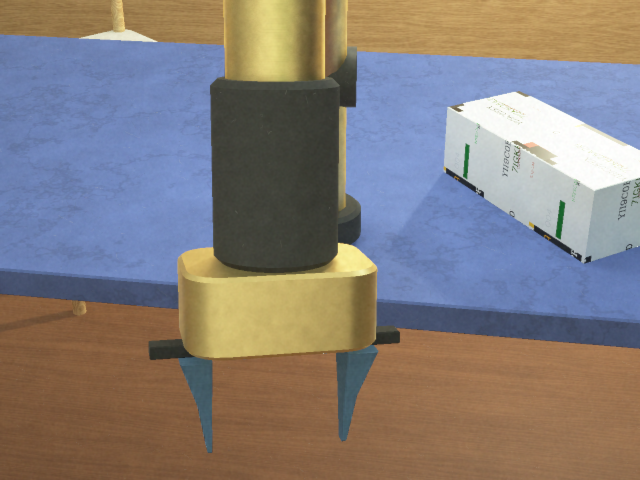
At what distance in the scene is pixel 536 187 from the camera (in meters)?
0.98

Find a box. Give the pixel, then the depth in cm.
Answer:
[548, 172], 96.1 cm

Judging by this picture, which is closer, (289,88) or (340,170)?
(289,88)

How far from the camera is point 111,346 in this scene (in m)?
2.06

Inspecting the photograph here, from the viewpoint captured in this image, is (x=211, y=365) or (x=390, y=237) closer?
(x=211, y=365)

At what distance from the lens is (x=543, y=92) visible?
134.1cm

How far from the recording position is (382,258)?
95.8 centimetres

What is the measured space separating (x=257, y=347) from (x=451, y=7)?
3.14 metres

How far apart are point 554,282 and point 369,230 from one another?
19.5 centimetres

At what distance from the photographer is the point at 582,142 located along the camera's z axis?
1.00m

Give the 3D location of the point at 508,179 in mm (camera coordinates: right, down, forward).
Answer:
(193, -62, 1020)

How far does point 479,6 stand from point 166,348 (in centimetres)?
314.0

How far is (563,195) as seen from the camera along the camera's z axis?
37.36 inches

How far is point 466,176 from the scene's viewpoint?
1.09 m

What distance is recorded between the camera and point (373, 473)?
172.3 centimetres

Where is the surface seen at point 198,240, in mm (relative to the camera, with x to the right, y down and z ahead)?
(-121, 1, 991)

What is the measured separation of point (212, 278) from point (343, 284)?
55 millimetres

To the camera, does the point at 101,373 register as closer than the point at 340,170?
No
